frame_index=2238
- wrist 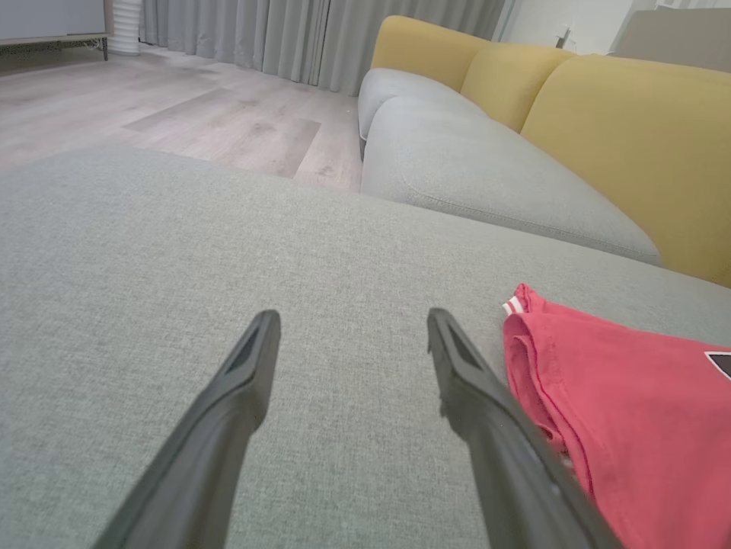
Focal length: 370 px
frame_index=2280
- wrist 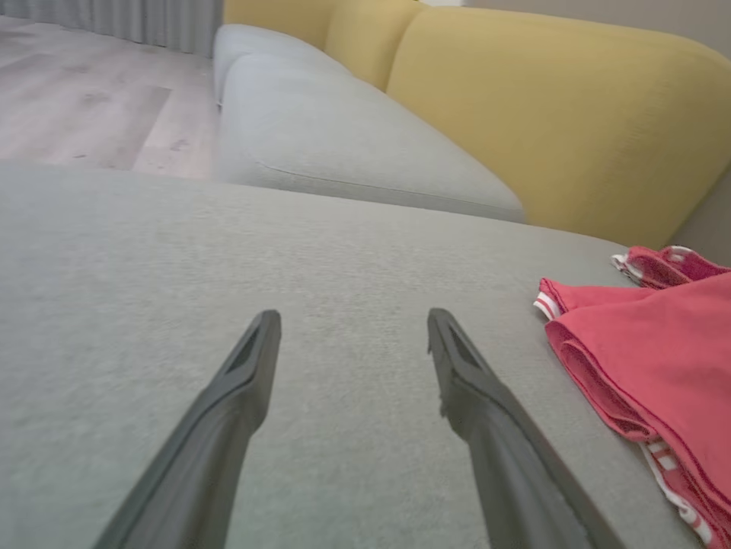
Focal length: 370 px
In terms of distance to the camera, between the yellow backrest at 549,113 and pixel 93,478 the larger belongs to the yellow backrest at 549,113.
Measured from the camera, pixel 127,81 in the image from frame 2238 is 2.06 metres away.
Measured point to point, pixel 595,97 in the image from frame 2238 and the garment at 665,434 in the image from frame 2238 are 1.27 metres apart.
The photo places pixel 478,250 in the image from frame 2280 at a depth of 0.36 metres.
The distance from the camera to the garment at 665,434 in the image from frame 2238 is 0.20 metres.
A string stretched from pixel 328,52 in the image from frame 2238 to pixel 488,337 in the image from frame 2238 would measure 3.70 metres.
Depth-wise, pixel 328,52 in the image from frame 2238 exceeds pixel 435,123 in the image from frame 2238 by 2.30 metres.
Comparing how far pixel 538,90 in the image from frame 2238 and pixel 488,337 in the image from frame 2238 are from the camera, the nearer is pixel 488,337 in the image from frame 2238.
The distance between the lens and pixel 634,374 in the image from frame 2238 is 0.22 metres.
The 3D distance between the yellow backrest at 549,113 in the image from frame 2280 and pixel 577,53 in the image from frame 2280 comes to 0.12 metres.
